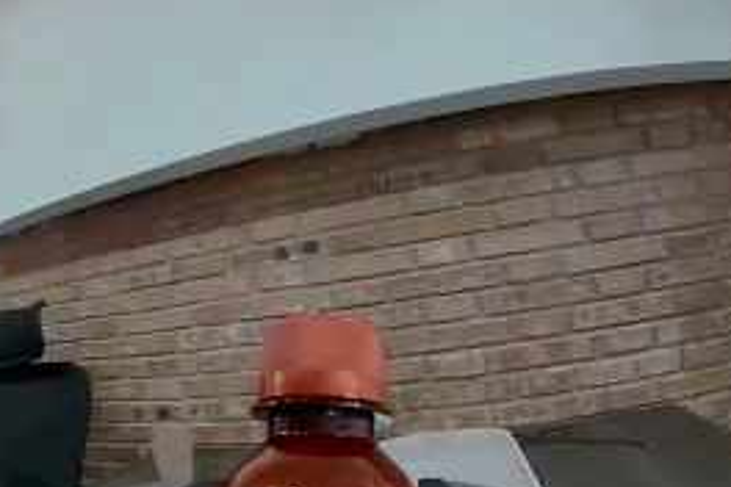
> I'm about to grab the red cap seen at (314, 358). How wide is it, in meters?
0.015m
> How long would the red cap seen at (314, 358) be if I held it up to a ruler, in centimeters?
2.2cm
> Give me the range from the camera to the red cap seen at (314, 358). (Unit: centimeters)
7.2cm
